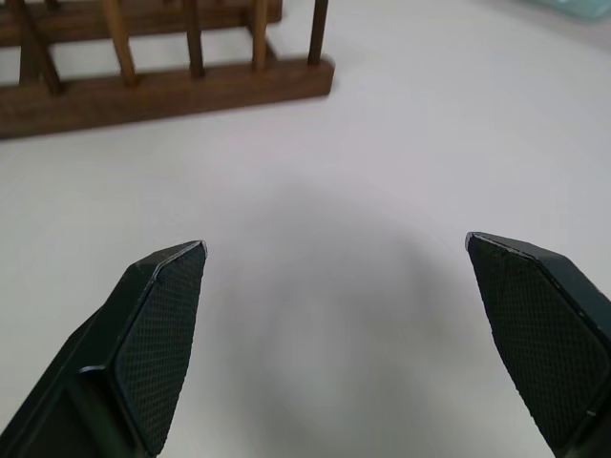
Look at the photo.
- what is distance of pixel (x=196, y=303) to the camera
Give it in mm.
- That's 94 mm.
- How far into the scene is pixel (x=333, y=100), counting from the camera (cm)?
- Maybe 25.2 cm.
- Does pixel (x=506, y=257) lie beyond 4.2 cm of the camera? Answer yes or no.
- Yes.
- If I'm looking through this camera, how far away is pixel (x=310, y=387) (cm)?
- Around 13.3 cm.
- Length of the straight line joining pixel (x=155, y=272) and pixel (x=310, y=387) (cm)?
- ~8.3 cm
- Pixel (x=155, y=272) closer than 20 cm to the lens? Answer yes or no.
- Yes.
